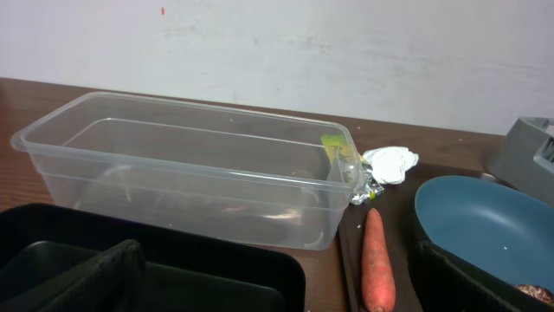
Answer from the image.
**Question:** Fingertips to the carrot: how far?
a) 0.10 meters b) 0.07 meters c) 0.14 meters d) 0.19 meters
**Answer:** d

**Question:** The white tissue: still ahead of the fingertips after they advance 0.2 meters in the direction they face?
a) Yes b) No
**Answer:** a

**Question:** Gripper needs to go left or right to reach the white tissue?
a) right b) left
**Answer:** a

